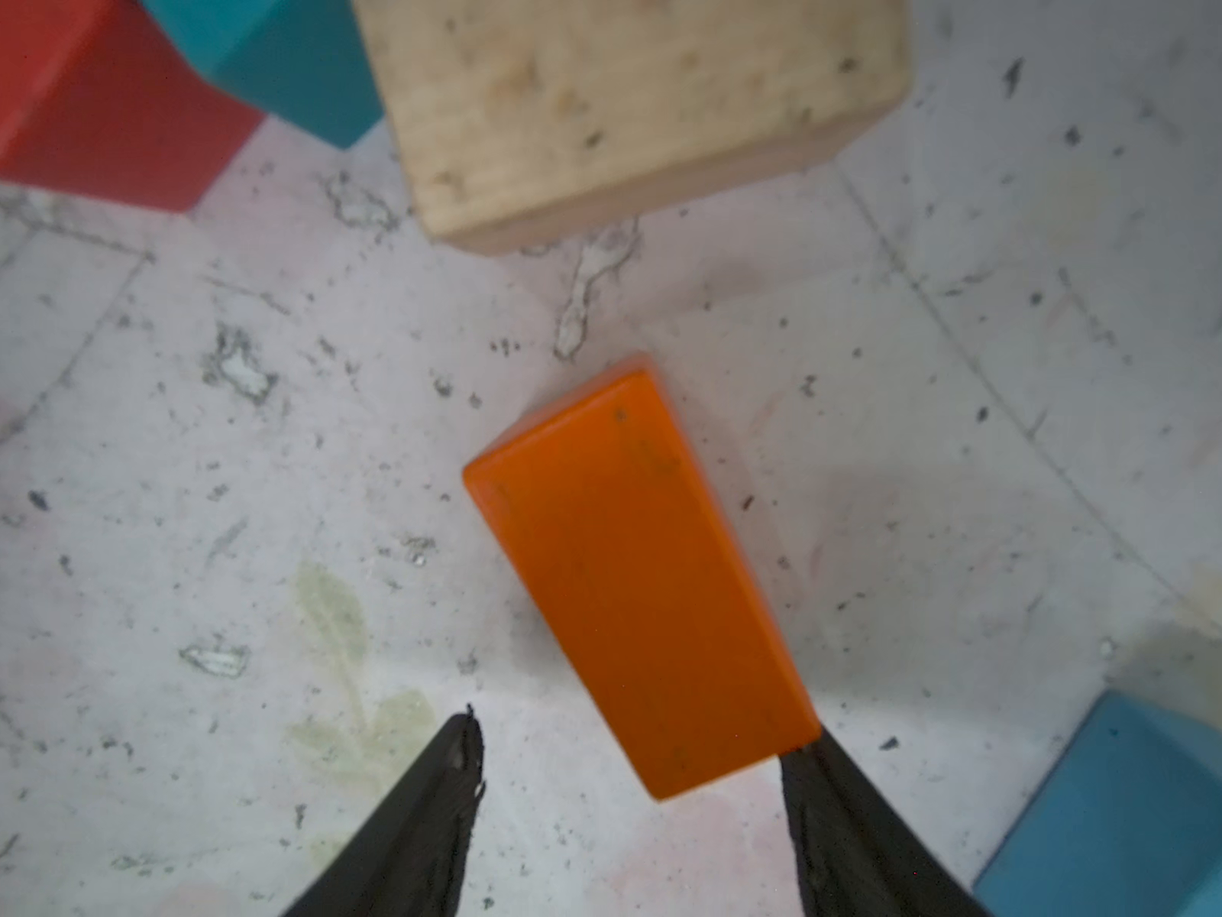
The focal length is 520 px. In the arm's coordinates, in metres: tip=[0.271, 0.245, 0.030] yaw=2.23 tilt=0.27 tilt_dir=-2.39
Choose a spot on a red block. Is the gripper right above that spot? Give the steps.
Red block: at (59, 87)
Going straight down, the gripper lands at: (627, 744)
Gap right in the picture ≈ -0.068 m
Gap up in the picture ≈ 0.096 m
Picture right, in the arm's axes = (cos(yaw), sin(yaw)) = (cos(2.23), sin(2.23)) = (-0.612, 0.790)
Picture up, in the arm's axes = (-sin(yaw), cos(yaw)) = (-0.790, -0.612)
Move = gap right × picture right + gap up × picture up = -0.068 × (-0.612, 0.790) + 0.096 × (-0.790, -0.612) = (-0.034, -0.112) m
Goal = tip + move = (0.271, 0.245) + (-0.034, -0.112) = (0.237, 0.133) m
Distance to move = √((-0.034)² + (-0.112)²) = 0.117 m
Lined up (within 0.02 m)? 0.117 ≥ 0.02, so no
